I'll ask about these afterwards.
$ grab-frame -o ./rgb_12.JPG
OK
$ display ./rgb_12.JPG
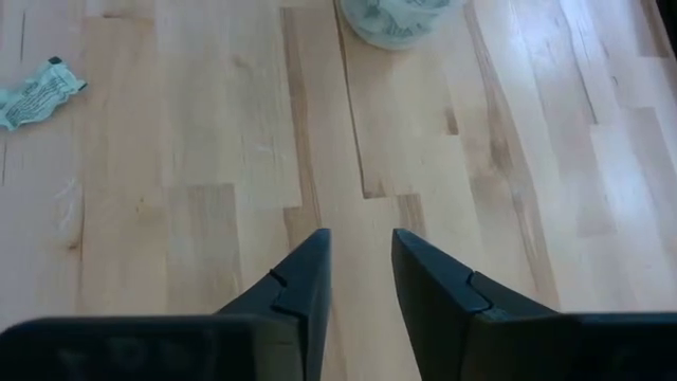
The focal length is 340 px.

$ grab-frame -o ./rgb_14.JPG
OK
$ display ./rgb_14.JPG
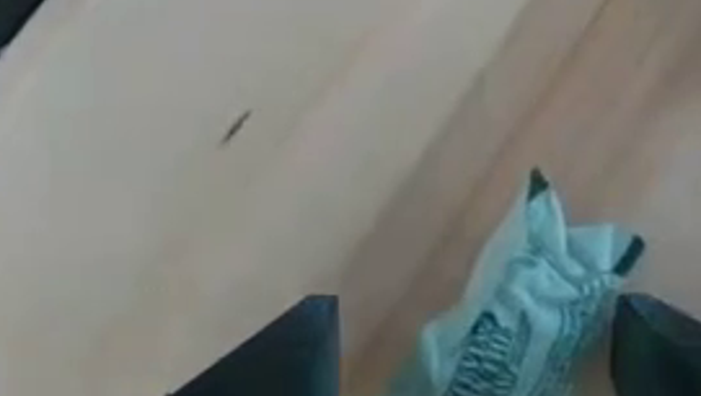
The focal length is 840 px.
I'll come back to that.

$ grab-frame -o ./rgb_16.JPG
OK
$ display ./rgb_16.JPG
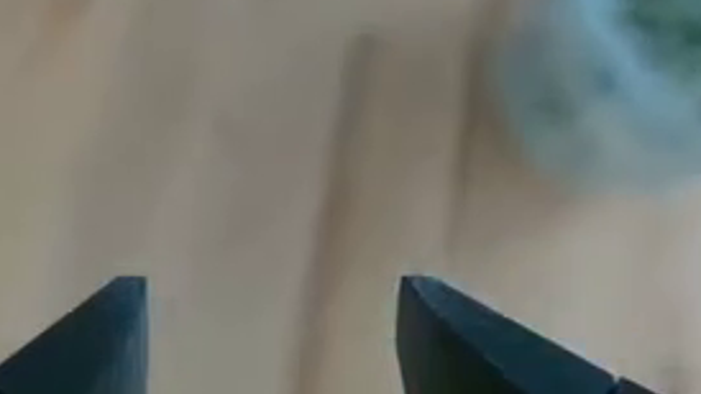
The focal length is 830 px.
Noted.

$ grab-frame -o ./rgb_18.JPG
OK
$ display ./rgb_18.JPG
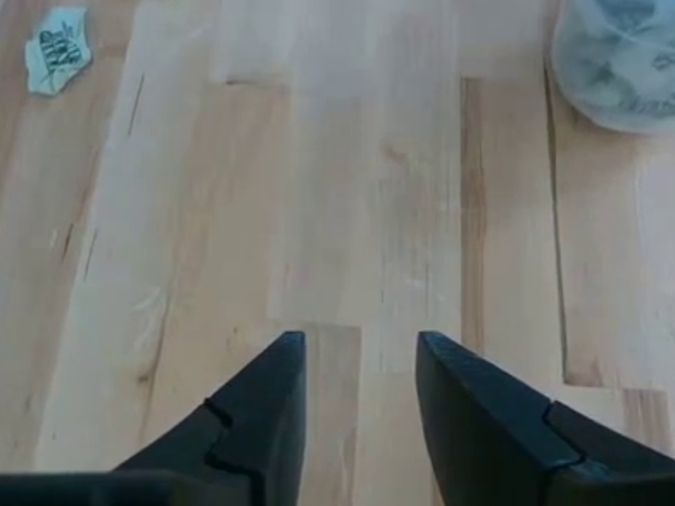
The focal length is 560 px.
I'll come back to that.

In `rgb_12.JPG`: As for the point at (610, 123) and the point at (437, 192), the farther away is the point at (610, 123).
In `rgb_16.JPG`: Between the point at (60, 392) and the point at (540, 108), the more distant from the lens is the point at (540, 108).
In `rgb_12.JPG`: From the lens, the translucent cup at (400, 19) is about 23.2 cm away.
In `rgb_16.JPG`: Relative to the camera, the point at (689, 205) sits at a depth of 31.3 cm.
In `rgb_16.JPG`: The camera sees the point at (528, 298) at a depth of 28.6 cm.
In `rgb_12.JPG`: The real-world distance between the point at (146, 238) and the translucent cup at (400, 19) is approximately 21.6 cm.
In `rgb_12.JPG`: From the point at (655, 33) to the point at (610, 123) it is 13.1 cm.
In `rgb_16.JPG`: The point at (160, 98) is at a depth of 26.2 cm.
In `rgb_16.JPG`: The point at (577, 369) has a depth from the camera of 8.4 cm.
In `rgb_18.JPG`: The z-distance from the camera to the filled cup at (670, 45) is 21.0 cm.
